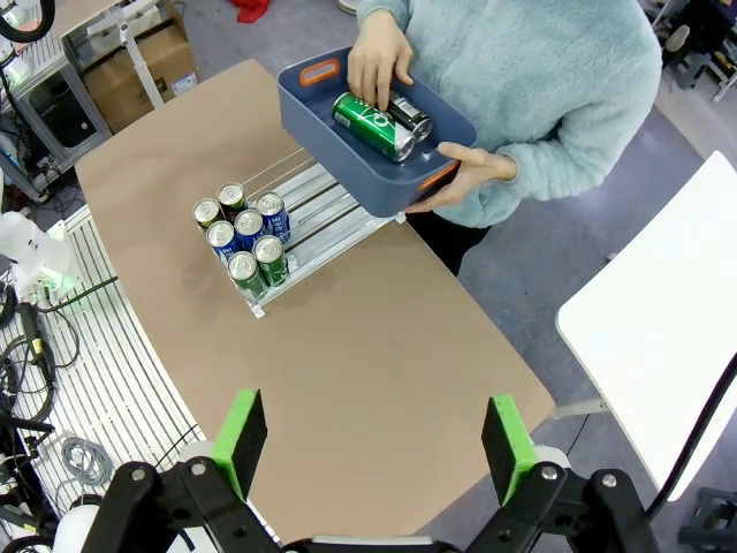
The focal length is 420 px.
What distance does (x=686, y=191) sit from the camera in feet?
3.261

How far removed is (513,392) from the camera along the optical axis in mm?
782

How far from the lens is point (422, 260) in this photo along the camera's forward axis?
0.860 metres

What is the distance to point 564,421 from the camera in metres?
1.652

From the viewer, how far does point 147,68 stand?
1.710 meters

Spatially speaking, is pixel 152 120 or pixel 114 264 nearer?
pixel 114 264

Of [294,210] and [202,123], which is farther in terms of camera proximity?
[202,123]

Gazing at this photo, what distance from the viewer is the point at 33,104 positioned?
166.5 cm

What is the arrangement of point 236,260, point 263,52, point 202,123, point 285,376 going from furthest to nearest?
point 263,52 → point 202,123 → point 285,376 → point 236,260

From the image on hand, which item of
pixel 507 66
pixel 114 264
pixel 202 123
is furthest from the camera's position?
pixel 202 123

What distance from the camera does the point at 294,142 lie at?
946 mm

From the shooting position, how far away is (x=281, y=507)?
688 millimetres

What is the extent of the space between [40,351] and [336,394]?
790 millimetres

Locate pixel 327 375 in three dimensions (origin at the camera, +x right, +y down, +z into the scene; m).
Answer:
(-0.075, 0.167, 0.774)

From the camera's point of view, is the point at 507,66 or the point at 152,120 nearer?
the point at 507,66

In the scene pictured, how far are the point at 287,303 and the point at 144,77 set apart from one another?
1.656 meters

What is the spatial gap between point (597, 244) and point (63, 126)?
292.4 centimetres

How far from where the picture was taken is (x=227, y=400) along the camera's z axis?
2.446ft

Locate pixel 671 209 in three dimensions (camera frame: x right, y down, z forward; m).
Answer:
(0.899, -0.230, 0.968)

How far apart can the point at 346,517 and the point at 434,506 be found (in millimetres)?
169

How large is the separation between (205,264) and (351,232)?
0.320 meters

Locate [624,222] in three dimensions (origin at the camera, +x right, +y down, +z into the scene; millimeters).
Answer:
(1459, -363, 2005)

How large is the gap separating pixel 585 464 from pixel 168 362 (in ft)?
5.752
